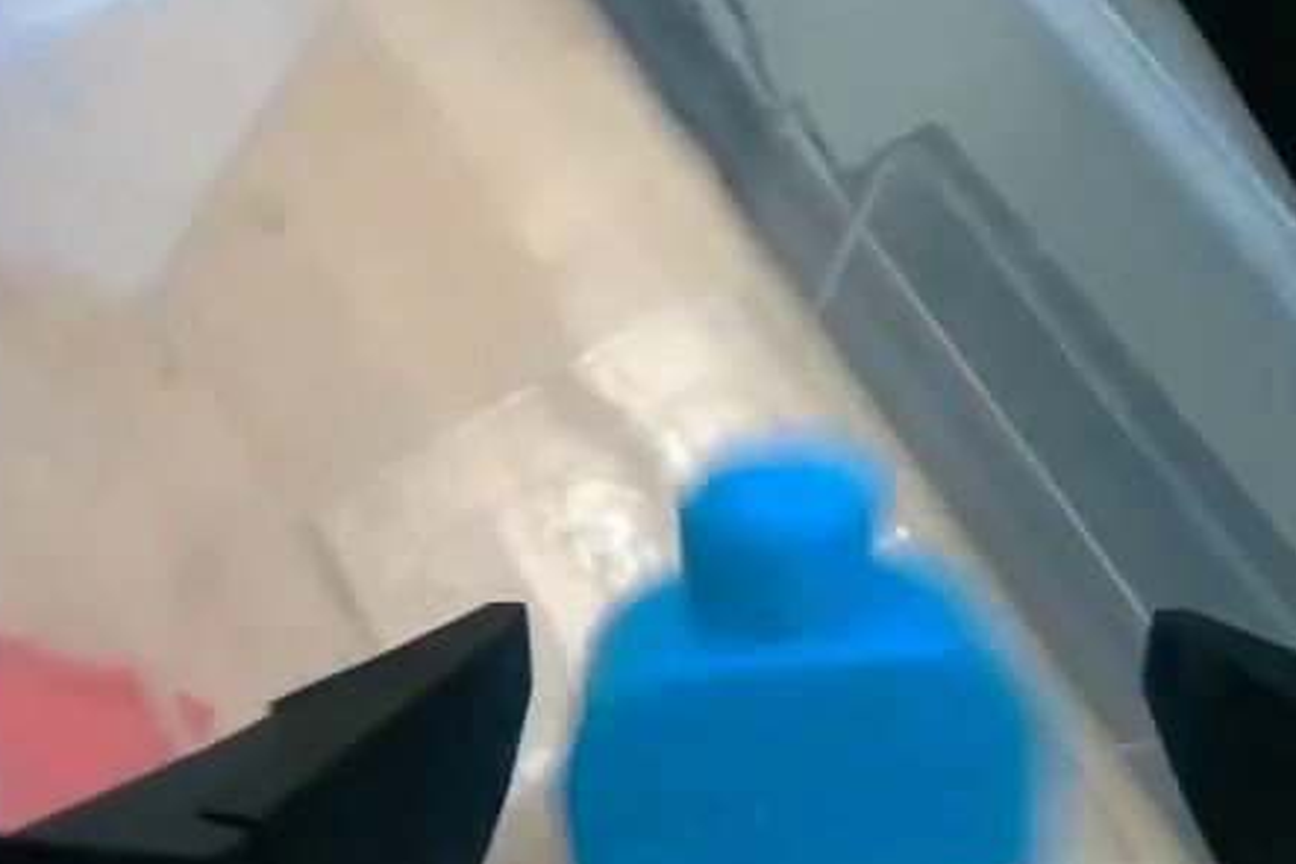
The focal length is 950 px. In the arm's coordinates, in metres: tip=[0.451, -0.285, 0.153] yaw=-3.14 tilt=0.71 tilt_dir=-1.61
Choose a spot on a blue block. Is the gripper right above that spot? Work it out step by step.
Blue block: at (800, 706)
Spot straight below the gripper: (853, 638)
Gap right in the image: about -0.006 m
Gap up in the image: about -0.008 m
Image right, in the arm's axes = (cos(yaw), sin(yaw)) = (cos(-3.14), sin(-3.14)) = (-1.000, -0.002)
Image up, in the arm's axes = (-sin(yaw), cos(yaw)) = (0.002, -1.000)
Move = gap right * image right + gap up * image up = -0.006 * (-1.000, -0.002) + (-0.008) * (0.002, -1.000) = (0.006, 0.008) m
New position = tip + move = (0.451, -0.285) + (0.006, 0.008) = (0.457, -0.277) m
Distance to move = sqrt(0.006^2 + 0.008^2) = 0.010 m
Lined up (within 0.02 m)? 0.010 < 0.02, so yes
